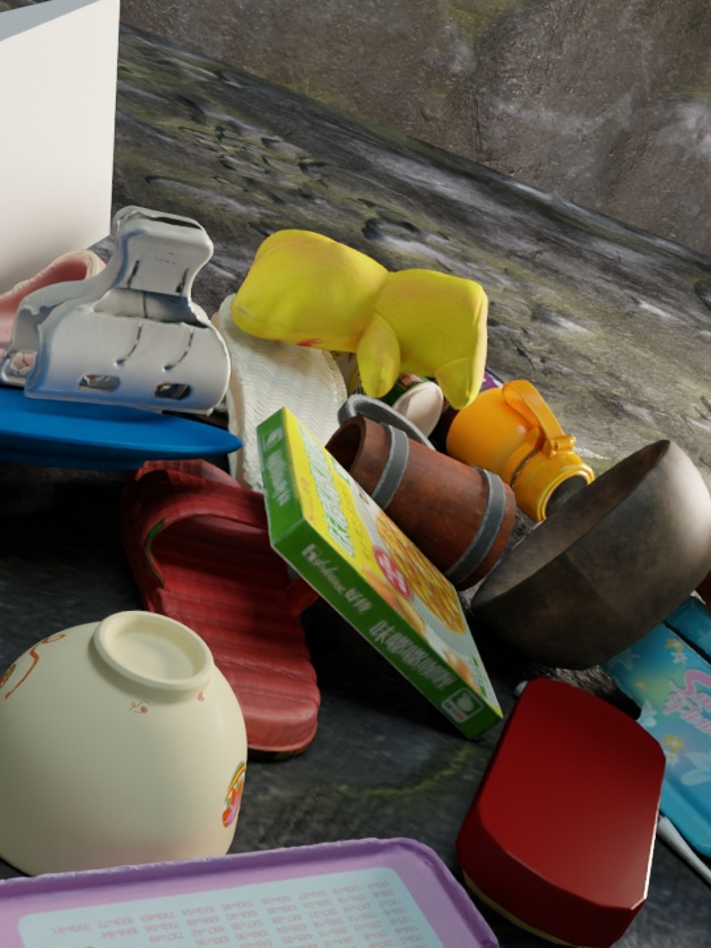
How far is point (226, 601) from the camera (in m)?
0.616
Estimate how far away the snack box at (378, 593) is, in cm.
66.1
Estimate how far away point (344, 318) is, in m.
0.862
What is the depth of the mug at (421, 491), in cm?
77.8
